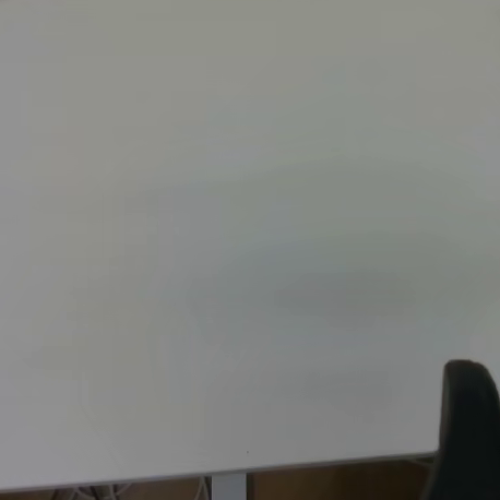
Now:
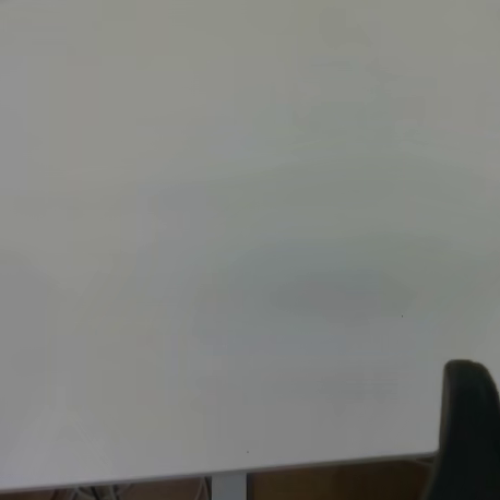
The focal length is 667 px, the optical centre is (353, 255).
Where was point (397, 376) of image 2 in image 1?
[397, 375]
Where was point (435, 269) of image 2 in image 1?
[434, 268]
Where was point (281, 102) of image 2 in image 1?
[281, 102]
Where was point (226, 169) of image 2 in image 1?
[226, 169]
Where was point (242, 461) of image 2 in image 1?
[243, 460]
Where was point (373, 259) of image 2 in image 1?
[373, 259]
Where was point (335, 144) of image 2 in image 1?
[335, 144]
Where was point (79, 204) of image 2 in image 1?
[79, 204]
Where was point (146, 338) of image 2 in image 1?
[147, 338]
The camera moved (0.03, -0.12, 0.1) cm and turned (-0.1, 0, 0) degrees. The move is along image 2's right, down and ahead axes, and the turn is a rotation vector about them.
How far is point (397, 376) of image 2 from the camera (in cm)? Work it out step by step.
Same point in image 1: (397, 375)
Lens distortion: small
Corrected for the turn = (397, 375) rotated by (0.1, 0, 0) degrees = (397, 374)
Shift in y = 374 - 376 = -2 px, too small to triangulate
Depth by eye ≈ 47.0 cm
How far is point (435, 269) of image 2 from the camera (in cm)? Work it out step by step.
Same point in image 1: (434, 268)
Lens distortion: small
Corrected for the turn = (434, 268) rotated by (0.1, 0, 0) degrees = (434, 267)
Shift in y = 267 - 269 = -2 px, too small to triangulate
Depth by eye ≈ 50.4 cm
